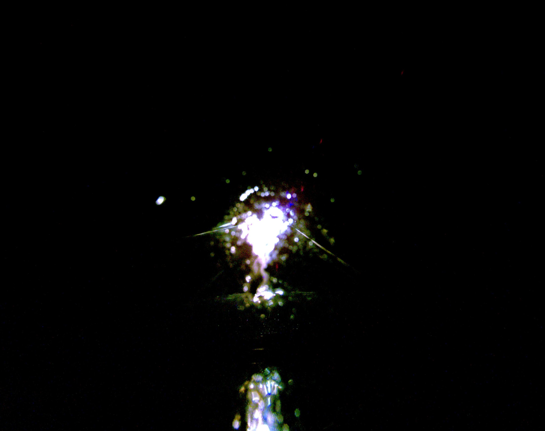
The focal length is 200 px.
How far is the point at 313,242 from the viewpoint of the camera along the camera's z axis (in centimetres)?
1173

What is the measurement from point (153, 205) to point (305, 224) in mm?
70313

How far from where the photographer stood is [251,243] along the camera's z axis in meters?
12.1

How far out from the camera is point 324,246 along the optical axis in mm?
9594

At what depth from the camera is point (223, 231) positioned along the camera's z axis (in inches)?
911

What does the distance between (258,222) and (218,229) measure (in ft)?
31.4

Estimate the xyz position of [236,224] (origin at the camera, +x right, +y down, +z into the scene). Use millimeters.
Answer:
(-7234, 1854, 37426)

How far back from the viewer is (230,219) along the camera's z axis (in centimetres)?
3486

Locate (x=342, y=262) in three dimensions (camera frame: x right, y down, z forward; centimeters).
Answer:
(214, 154, 656)

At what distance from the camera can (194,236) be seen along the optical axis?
58.1ft

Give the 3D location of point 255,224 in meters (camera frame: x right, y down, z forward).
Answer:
(-3.53, 1.64, 34.27)

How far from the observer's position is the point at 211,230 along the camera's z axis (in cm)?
2266

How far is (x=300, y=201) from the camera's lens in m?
24.6

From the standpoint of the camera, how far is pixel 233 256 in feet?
25.3
